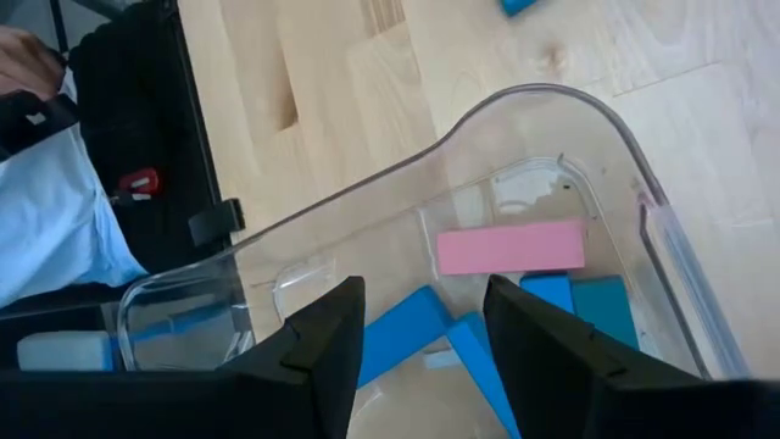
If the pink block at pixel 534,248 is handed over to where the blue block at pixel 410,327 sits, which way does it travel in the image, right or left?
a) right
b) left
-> b)
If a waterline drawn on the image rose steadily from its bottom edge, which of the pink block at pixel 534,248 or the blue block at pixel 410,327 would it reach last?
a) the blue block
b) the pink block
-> b)
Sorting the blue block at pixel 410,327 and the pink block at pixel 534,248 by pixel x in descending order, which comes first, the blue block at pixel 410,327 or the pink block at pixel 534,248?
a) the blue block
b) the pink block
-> b)
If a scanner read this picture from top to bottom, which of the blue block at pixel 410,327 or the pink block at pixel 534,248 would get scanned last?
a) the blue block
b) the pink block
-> a)
